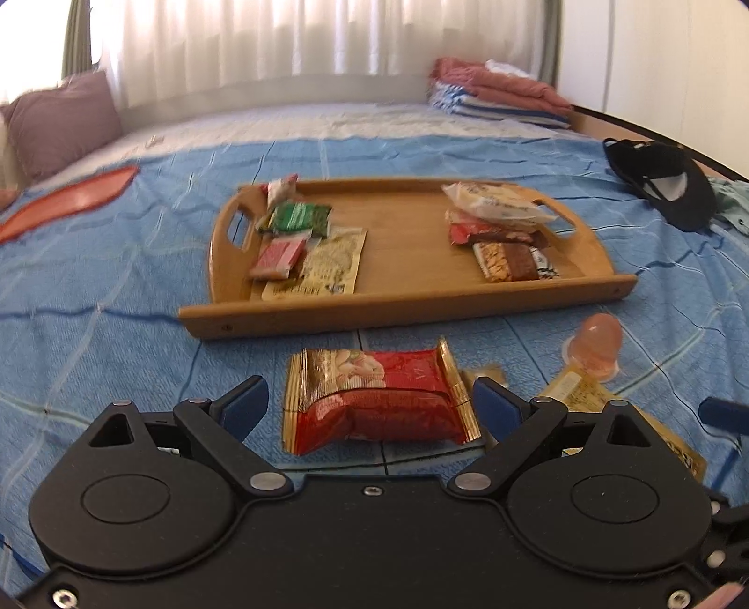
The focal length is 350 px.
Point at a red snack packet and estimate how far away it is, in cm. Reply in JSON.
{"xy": [347, 394], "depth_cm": 14.4}
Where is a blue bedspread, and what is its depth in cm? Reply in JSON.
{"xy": [92, 288], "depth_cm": 24.7}
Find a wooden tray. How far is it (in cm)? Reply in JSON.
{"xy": [414, 278], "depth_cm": 27.2}
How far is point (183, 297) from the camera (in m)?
0.243
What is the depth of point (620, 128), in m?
0.971
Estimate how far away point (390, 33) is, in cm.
123.0
